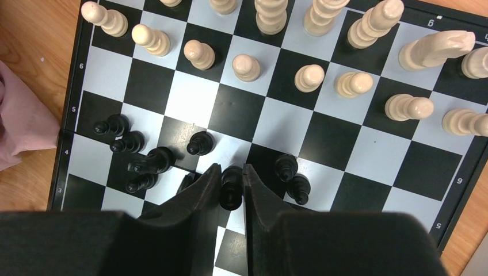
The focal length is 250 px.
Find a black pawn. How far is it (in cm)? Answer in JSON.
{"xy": [200, 145], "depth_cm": 15.5}
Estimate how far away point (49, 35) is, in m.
0.191
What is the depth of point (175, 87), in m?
0.167
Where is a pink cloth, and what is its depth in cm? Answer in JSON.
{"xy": [29, 125], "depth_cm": 17.2}
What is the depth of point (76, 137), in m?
0.182
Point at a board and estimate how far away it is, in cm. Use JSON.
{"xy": [381, 165], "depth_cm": 15.8}
